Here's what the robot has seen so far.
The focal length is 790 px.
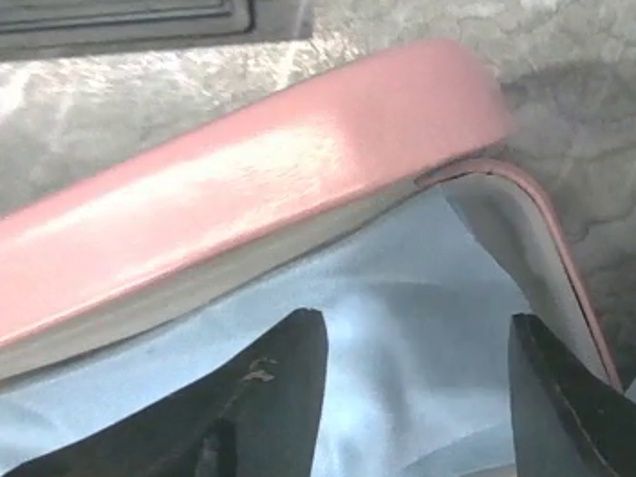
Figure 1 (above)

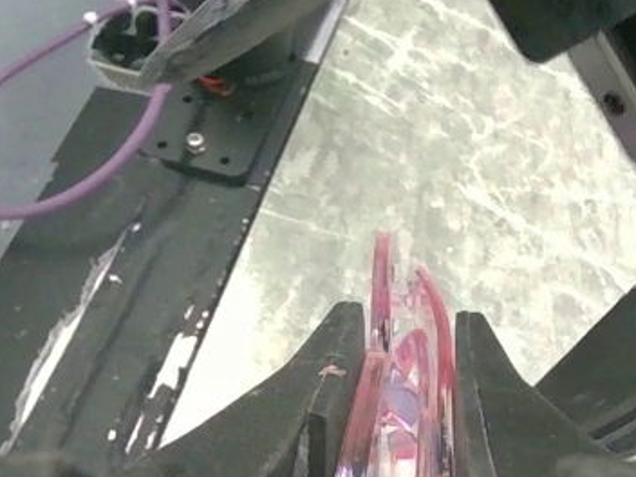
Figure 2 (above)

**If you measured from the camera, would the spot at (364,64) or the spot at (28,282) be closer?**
The spot at (28,282).

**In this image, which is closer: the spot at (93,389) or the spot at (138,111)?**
The spot at (93,389).

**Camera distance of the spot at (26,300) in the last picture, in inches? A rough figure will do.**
18in.

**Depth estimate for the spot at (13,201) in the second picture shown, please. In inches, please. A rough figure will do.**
19in.

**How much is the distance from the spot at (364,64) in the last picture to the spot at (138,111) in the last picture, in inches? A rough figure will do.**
6in.

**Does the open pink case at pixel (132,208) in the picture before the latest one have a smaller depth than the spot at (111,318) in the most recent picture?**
Yep.

